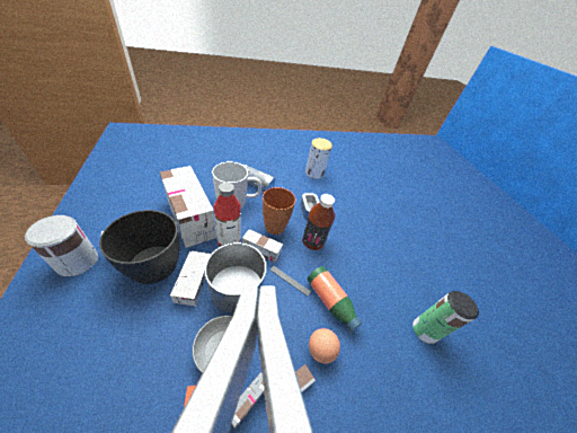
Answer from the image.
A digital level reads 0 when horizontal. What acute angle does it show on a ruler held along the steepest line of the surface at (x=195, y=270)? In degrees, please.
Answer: 0
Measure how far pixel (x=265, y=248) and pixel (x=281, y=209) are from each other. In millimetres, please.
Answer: 99
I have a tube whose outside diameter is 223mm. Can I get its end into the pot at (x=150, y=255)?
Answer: no
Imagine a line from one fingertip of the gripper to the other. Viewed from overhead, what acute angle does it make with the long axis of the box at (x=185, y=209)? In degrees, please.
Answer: 60
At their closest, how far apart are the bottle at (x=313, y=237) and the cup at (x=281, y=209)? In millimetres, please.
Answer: 41
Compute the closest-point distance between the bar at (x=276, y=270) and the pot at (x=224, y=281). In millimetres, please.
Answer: 32
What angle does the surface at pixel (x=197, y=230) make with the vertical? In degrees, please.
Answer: 0
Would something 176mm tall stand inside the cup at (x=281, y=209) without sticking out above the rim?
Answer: no
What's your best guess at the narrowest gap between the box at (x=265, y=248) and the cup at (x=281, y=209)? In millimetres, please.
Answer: 38
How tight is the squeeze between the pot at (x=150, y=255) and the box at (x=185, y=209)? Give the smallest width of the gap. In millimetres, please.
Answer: 9
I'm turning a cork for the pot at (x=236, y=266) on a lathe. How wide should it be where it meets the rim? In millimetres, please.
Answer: 112
